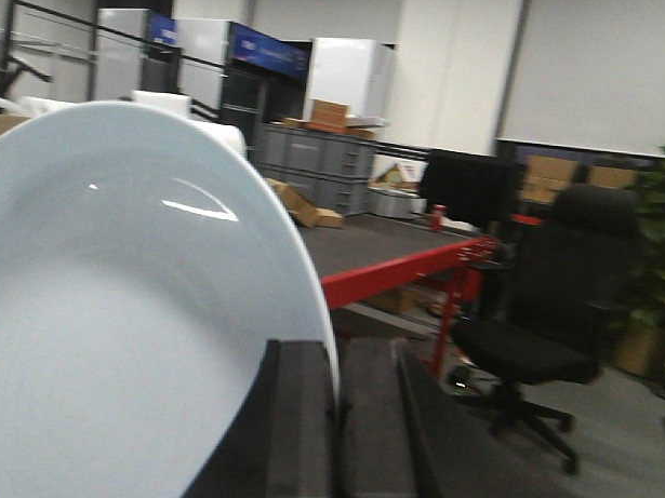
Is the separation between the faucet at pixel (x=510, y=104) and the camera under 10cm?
I can't tell, because I don't see any faucet.
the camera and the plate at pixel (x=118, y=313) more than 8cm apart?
Yes
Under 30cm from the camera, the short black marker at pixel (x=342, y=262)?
I don't see the short black marker anywhere in the frame.
